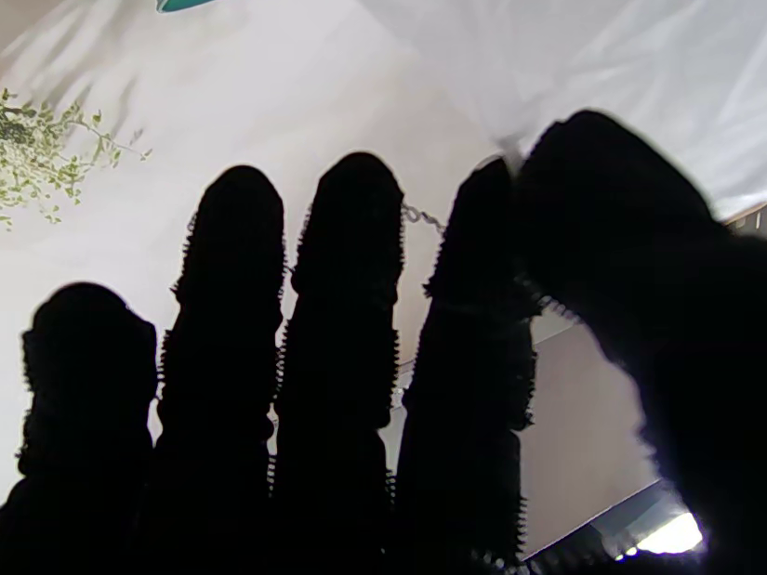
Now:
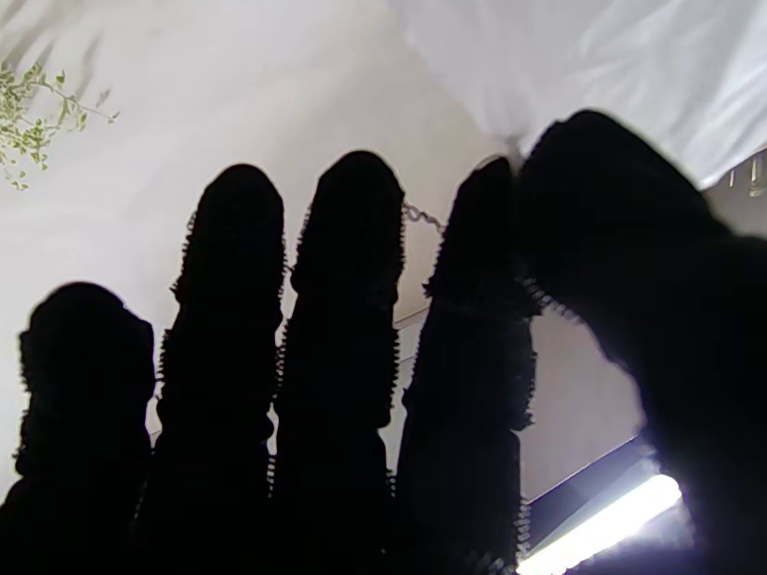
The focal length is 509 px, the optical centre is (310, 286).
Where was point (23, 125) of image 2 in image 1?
[59, 162]
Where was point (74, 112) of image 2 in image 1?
[109, 150]
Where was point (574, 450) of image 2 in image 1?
[595, 492]
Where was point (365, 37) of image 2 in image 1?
[393, 80]
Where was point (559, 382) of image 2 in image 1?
[581, 422]
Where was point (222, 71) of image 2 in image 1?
[253, 111]
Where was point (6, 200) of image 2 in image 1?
[40, 232]
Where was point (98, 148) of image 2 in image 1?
[129, 183]
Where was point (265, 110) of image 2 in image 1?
[293, 148]
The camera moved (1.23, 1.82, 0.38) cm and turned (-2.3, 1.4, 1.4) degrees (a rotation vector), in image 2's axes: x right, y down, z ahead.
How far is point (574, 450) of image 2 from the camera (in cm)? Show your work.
In image 1: (595, 492)
Lens distortion: small
With the camera's turn undone = (595, 492) rotated by (2.3, -1.4, -1.4) degrees = (579, 459)
Parallax in y = 459 - 450 = 9 px, too small to triangulate
Estimated depth ~ 85.9 cm
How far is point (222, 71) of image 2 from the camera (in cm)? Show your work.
In image 1: (253, 111)
Lens distortion: small
With the camera's turn undone = (253, 111) rotated by (2.3, -1.4, -1.4) degrees = (235, 89)
Parallax in y = 89 - 71 = 18 px
Pixels from centre = 89 - 286 = -197 px
Depth = (focal length * move down - pixels from centre * move ahead) / parallax = (509 * 1.82 - (-197) * 0.38) / 18 = (926.38 - (-74.86)) / 18 = 1001.24 / 18 = 55.6 cm
